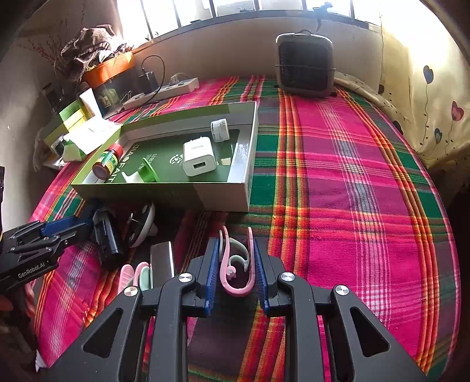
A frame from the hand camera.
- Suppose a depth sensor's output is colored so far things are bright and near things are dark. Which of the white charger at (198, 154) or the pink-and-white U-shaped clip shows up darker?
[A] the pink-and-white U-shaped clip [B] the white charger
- [A] the pink-and-white U-shaped clip
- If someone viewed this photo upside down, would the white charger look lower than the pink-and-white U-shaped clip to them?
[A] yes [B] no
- [A] yes
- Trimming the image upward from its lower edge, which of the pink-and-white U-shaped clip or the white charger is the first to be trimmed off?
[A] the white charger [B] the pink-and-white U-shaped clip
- [B] the pink-and-white U-shaped clip
